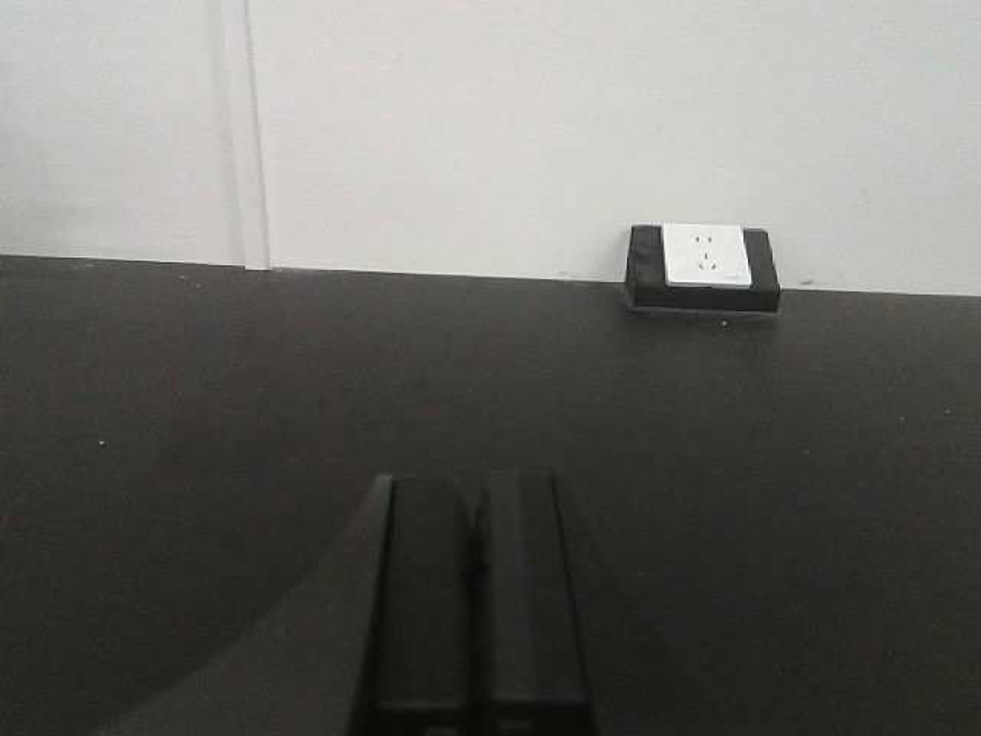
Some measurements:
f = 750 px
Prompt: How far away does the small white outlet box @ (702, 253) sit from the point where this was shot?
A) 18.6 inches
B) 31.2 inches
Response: B

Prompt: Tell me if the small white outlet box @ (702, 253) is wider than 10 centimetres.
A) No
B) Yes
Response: A

